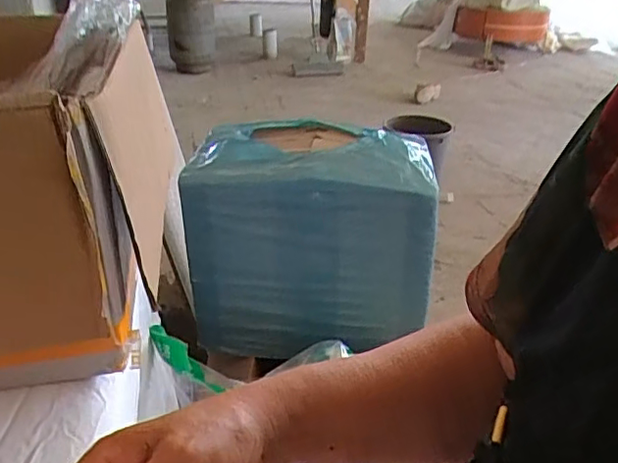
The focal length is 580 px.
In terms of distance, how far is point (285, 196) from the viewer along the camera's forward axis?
92.2cm

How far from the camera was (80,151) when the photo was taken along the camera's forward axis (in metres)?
0.37

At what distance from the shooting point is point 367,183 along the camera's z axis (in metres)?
0.92

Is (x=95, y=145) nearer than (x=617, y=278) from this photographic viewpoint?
No

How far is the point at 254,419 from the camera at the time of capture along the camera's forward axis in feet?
0.96

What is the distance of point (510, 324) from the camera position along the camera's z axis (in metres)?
0.29

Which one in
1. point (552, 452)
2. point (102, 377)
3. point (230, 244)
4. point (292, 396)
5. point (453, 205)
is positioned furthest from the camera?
point (453, 205)

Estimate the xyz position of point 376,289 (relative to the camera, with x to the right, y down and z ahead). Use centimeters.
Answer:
(11.4, 9.9, 98.1)

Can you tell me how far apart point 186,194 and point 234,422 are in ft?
2.17

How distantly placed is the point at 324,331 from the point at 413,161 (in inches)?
13.18

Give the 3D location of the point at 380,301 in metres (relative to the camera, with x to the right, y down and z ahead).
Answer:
(0.121, 0.120, 0.988)

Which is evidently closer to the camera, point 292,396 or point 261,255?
point 292,396

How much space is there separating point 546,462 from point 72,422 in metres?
0.33

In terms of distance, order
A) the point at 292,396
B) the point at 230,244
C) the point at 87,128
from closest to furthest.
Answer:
1. the point at 292,396
2. the point at 87,128
3. the point at 230,244

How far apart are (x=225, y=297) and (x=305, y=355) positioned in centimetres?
21.0

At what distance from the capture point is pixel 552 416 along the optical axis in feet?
0.73

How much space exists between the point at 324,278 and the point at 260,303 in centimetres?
12.6

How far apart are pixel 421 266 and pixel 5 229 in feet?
2.30

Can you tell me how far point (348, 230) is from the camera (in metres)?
0.94

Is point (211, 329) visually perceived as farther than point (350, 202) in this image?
Yes

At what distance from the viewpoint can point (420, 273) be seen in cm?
97.5

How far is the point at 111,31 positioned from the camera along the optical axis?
54.4cm

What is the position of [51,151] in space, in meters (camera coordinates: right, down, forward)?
(-0.156, -0.048, 0.351)
